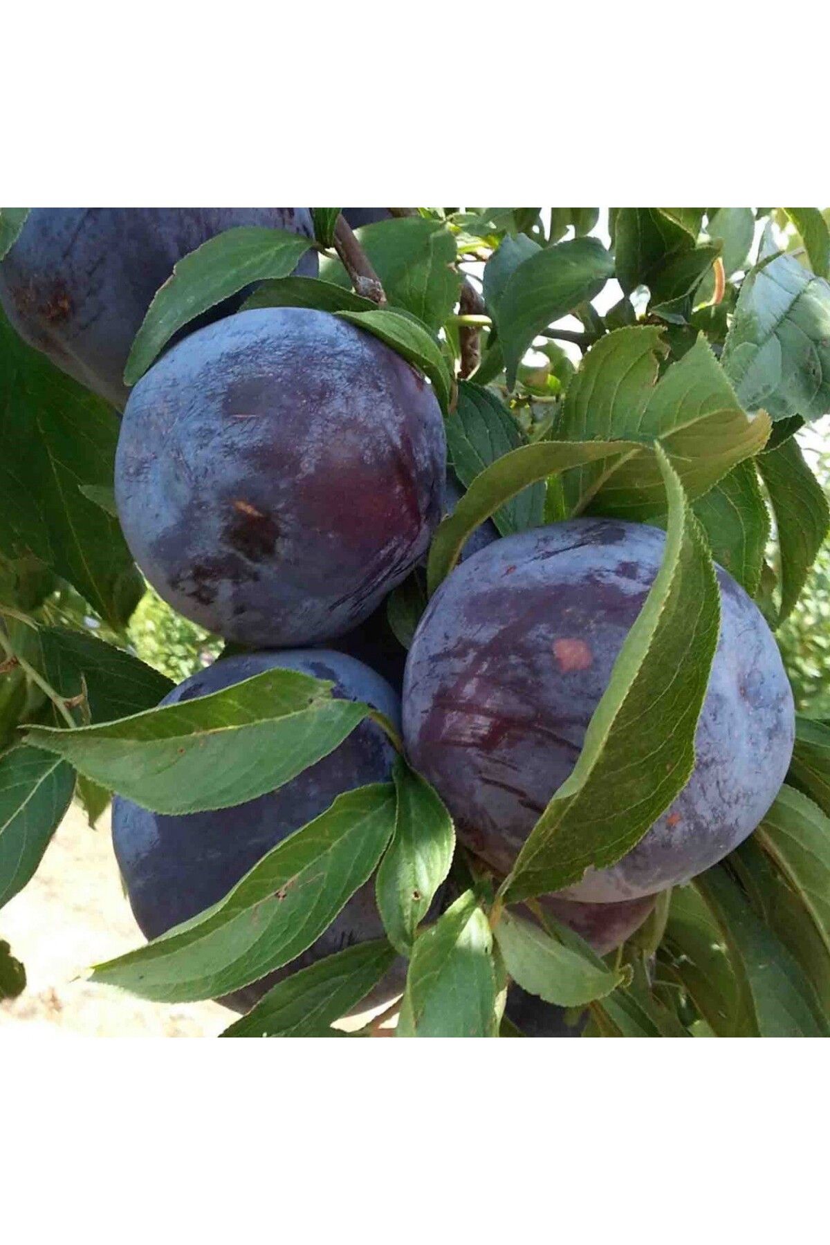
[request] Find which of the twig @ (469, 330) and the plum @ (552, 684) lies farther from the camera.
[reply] Comparing the twig @ (469, 330) with the plum @ (552, 684), the object at greater depth is the twig.
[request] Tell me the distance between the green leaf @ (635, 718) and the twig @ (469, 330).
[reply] As the crow flies, the green leaf @ (635, 718) to the twig @ (469, 330) is 186 millimeters.
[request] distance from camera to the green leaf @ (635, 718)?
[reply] The camera's distance to the green leaf @ (635, 718) comes out to 240 millimeters.
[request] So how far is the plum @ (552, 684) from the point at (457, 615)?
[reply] The distance from the plum @ (552, 684) to the point at (457, 615) is 22 millimeters.
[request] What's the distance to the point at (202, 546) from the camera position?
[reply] The camera depth at the point at (202, 546) is 289 millimeters.
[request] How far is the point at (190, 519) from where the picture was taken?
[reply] From the viewpoint of this photo, the point at (190, 519) is 287 millimeters away.
